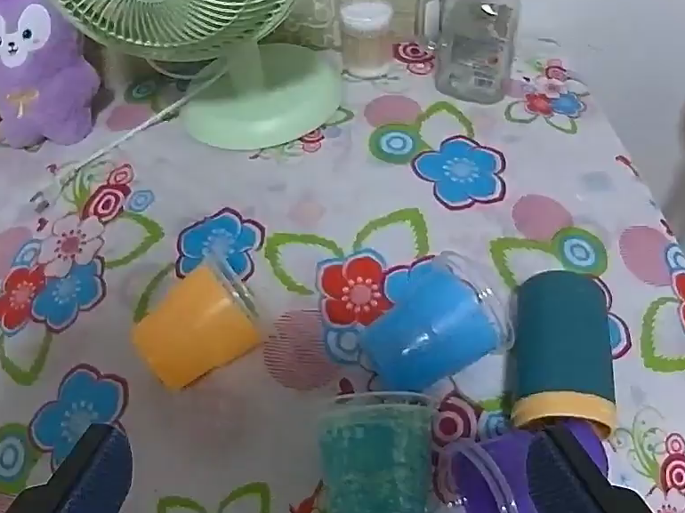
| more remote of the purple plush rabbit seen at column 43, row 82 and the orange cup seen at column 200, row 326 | purple plush rabbit |
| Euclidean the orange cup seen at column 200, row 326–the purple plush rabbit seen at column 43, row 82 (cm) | 36 |
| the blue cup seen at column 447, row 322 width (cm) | 9 |
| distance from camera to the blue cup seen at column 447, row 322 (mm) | 320 |
